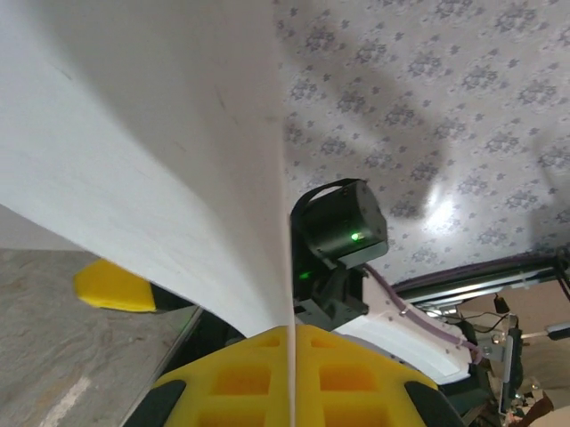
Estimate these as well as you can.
[request] Camera-to-point at (386, 269) range (inches)? Round it. Tell me briefly.
[reply] About 30 inches from the camera.
[request] Is the point at (400, 195) nearer to the camera than the point at (470, 123), or the other way round? Tell me briefly.
[reply] The point at (470, 123) is in front.
[request] Out of the point at (55, 336) and the point at (282, 373), which is closer in? Tell me briefly.
[reply] The point at (282, 373), it seems.
[request] Verify: the point at (254, 353) has smaller depth from the camera than the point at (402, 85).
[reply] yes
[request] If you stretched a string from the point at (254, 353) straight to the point at (402, 85), how long would it be (inches)? Round it. Tell me briefly.
[reply] The distance is about 23 inches.
